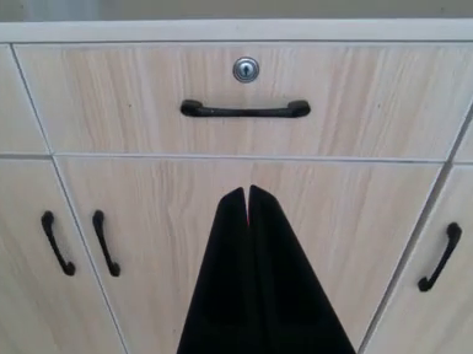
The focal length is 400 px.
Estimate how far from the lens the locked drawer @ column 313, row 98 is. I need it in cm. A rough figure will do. 32 cm
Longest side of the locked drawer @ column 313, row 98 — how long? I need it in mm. 352 mm
